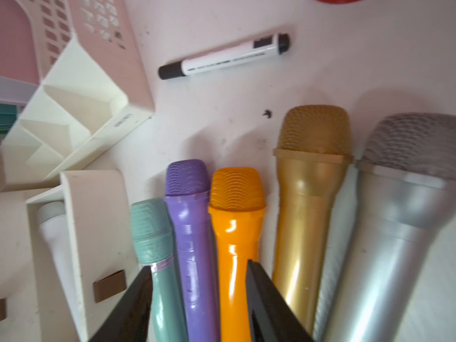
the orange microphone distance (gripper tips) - 7.0 centimeters
